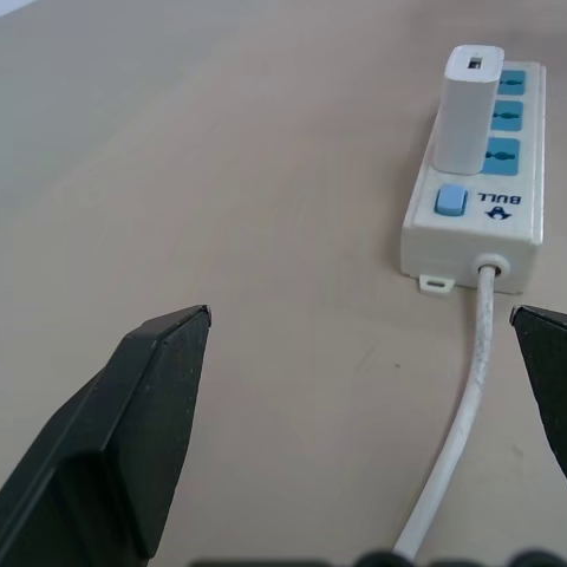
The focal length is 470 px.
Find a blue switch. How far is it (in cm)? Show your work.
Pixel: (453, 195)
Edge pixels: (437, 197), (465, 203)
Size in pixels = sqrt((465 - 437)^2 + (203 - 197)^2) = 29 px
True size: about 1.2 cm
Depth = focal length * true size / size in pixels = 470 * 1.2 / 29 = 19.4 cm
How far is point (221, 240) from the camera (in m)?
0.251
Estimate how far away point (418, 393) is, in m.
0.181
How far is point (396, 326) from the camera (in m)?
0.204
